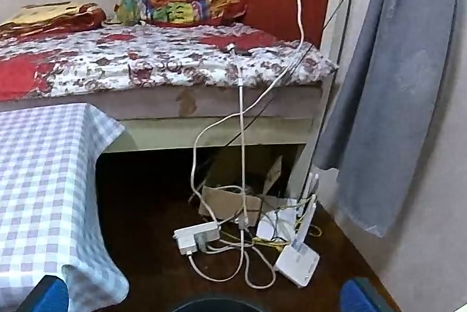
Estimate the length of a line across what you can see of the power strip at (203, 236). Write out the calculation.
Real size ≈ 13.4 cm
Edges: (176, 243), (219, 233)
Size in the image = √((219 − 176)² + (243 − 233)²) = 44 px
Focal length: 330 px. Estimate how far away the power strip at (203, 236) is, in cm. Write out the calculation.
Distance = focal length × real size ÷ size in the image = 330 × 13.4 ÷ 44 = 100.5 cm
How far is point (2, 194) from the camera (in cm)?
43.2
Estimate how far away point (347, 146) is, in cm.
69.6
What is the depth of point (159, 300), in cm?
81.9
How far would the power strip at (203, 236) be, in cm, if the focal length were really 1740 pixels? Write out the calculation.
Distance = focal length × real size ÷ size in the image = 1740 × 13.4 ÷ 44 = 529.9 cm
